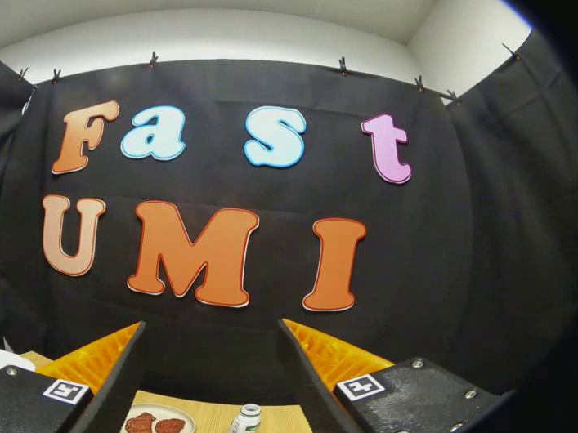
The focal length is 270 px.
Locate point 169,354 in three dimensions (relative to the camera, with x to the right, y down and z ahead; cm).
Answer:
(-31.3, 47.0, 61.1)

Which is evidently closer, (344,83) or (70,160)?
(70,160)

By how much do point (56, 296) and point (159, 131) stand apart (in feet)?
2.404

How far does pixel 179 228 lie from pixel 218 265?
6.28 inches

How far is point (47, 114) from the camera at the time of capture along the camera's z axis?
2.111ft

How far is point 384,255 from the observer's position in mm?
753

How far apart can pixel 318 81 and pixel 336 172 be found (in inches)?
16.48

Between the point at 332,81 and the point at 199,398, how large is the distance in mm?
1320

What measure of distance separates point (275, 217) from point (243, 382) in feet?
1.873

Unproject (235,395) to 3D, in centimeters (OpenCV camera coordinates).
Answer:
(-10.9, 62.4, 61.8)

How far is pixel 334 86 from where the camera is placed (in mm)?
862

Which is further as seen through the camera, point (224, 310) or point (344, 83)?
point (344, 83)

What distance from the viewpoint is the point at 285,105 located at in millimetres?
809

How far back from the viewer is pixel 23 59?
2.239ft

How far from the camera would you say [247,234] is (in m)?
0.699

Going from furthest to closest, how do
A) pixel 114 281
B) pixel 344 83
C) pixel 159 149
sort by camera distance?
pixel 344 83 → pixel 159 149 → pixel 114 281

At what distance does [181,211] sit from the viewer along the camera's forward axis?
0.684 metres

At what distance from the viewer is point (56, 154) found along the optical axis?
0.636m

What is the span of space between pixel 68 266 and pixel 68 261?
0.022 m

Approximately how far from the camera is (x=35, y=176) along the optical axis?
0.595 m

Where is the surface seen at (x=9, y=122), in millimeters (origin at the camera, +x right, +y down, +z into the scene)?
(-1119, -464, 536)

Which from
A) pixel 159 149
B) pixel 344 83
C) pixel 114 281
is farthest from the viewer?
pixel 344 83
